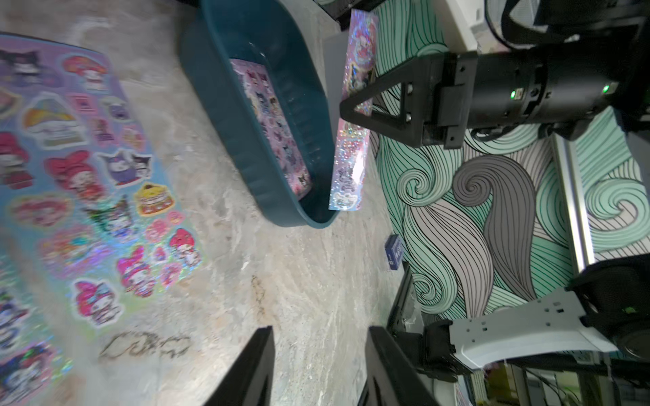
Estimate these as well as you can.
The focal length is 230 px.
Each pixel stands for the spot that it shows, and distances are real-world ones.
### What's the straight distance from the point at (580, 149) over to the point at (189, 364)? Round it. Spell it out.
Eighty-one centimetres

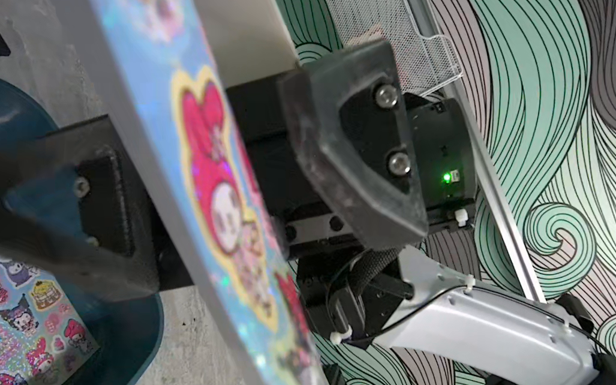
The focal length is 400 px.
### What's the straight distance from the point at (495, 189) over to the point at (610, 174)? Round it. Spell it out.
Nineteen centimetres

